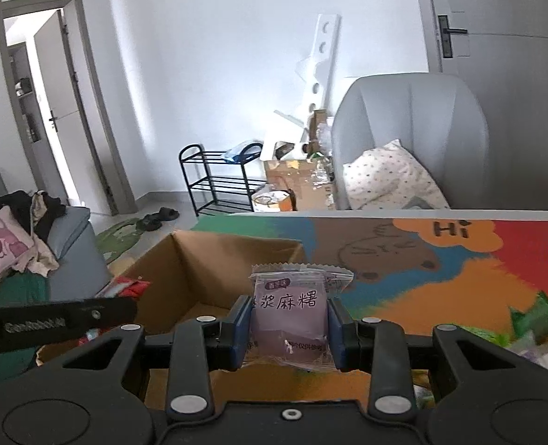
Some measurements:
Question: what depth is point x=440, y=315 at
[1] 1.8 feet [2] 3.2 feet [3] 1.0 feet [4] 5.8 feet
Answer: 3

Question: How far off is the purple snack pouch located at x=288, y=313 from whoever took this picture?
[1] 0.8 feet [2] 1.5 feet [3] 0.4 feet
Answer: 3

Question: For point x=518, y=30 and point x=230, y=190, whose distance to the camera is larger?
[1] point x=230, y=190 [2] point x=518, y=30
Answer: 1

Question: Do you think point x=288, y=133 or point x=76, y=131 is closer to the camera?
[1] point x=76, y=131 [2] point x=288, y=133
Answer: 2

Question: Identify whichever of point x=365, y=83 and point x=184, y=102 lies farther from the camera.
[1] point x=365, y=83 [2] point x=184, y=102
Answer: 2

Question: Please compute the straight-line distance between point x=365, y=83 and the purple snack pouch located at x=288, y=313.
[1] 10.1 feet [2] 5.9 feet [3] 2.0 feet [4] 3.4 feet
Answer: 4

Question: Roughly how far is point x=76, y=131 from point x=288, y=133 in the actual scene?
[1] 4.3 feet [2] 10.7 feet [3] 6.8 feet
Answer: 3

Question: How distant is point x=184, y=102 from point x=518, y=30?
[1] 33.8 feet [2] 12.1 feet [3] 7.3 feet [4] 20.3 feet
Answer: 3

